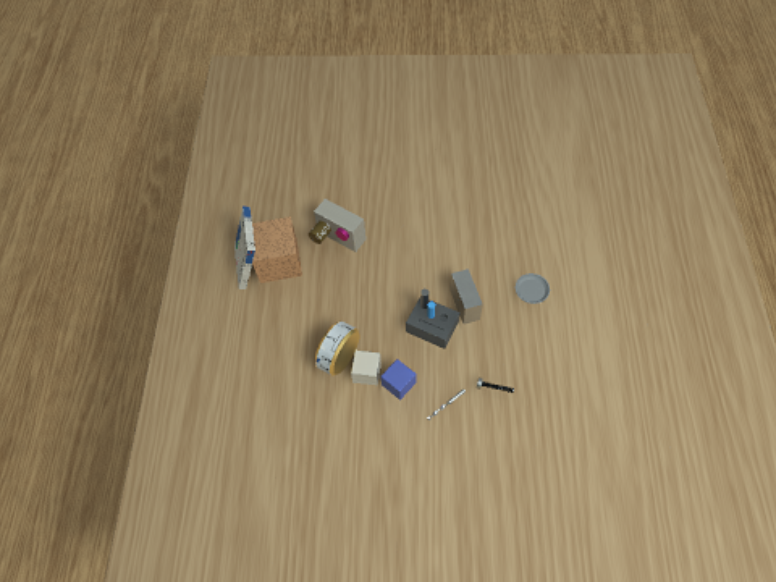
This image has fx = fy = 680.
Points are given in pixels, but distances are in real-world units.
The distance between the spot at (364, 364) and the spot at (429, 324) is 130 millimeters.
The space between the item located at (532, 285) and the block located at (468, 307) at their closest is 76 millimeters.
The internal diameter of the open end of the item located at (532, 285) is 56 millimeters.
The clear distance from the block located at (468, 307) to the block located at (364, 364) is 156 millimeters.
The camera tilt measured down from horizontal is 60°.
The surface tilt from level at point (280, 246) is 1°.
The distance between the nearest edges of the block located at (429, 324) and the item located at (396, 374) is 66 millimeters.
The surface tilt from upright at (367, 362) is 89°.
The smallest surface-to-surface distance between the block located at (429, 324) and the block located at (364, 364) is 70 millimeters.
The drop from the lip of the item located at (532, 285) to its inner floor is 7 millimeters.
